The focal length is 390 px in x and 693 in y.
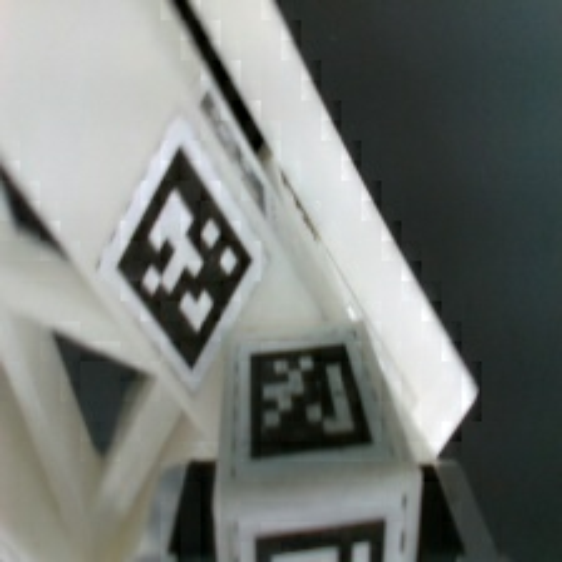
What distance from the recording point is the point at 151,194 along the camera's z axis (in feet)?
0.270

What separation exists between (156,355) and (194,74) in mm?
37

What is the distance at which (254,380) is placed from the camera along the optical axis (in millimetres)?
75

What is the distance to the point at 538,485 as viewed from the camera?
0.229 m

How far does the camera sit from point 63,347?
192 mm

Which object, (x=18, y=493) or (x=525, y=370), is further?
(x=525, y=370)

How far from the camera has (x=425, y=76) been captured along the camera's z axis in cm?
17.5

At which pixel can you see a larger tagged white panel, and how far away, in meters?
(176, 239), 0.085 meters

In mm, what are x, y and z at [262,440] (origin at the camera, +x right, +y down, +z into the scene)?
(-4, 15, 66)

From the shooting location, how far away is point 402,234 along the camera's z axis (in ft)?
0.625

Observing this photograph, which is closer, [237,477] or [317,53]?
[237,477]

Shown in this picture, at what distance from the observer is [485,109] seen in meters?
0.180

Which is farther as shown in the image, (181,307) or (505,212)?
(505,212)

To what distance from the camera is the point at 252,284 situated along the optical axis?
0.088m

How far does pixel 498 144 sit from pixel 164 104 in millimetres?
162

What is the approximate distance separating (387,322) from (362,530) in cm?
11.4

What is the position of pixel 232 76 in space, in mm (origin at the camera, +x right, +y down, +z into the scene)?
(-20, -42, 148)
